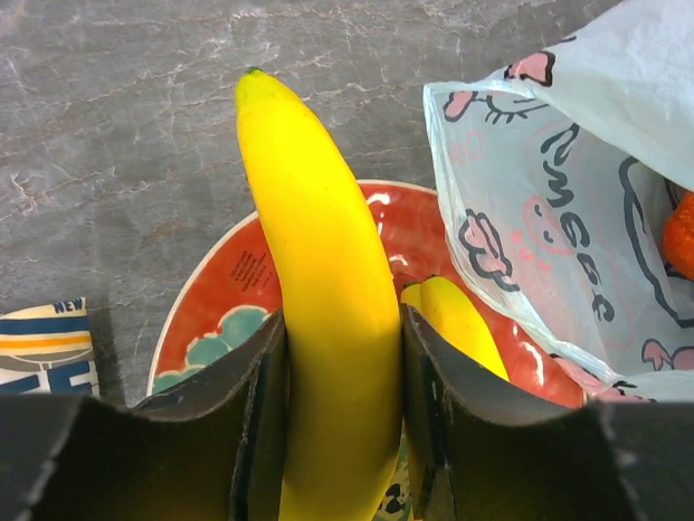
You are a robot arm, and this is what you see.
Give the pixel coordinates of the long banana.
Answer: [319, 250]
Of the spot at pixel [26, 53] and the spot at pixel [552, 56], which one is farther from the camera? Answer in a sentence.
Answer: Of the spot at pixel [552, 56] and the spot at pixel [26, 53], the one sitting further away is the spot at pixel [26, 53].
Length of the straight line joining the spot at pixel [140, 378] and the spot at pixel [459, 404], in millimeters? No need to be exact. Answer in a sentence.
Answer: A string stretched from the spot at pixel [140, 378] to the spot at pixel [459, 404] would measure 203 millimeters.
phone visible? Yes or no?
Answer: no
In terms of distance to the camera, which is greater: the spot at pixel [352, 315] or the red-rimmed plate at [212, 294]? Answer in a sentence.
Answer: Of the spot at pixel [352, 315] and the red-rimmed plate at [212, 294], the one farther from the camera is the red-rimmed plate at [212, 294].
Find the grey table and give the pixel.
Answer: [123, 116]
